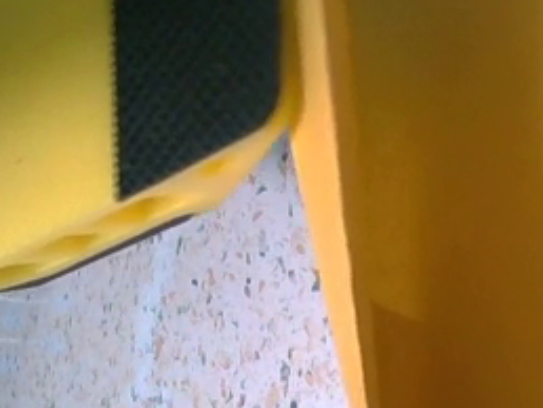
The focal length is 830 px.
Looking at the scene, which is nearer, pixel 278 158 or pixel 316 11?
pixel 316 11

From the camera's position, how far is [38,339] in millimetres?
286

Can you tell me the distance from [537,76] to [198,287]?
0.338 feet

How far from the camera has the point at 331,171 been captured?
0.094 meters

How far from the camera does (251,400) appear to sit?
0.151 m

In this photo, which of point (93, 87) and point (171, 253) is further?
point (171, 253)

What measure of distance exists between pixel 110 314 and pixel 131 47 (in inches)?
5.84

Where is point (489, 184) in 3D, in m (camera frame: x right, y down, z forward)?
(0.025, -0.002, 0.094)

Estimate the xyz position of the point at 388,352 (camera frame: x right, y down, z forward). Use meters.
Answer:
(0.015, 0.019, 0.102)

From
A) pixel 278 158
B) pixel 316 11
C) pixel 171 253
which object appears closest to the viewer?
pixel 316 11

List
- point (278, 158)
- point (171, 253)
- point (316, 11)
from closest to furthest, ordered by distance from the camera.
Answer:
point (316, 11) < point (278, 158) < point (171, 253)

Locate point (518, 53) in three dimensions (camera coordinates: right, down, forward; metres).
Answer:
(0.028, -0.017, 0.092)

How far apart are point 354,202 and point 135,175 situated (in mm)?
26

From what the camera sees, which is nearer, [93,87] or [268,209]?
[93,87]

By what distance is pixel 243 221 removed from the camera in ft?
0.530

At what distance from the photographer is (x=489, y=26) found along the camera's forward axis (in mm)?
95

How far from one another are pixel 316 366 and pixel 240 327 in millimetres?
29

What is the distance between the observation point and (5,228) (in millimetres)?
93

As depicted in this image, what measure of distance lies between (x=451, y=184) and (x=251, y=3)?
34 mm

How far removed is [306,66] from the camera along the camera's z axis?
0.086 metres

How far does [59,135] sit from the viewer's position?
0.288 ft

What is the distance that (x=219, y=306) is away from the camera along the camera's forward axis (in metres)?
0.166

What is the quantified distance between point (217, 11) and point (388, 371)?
4.8cm
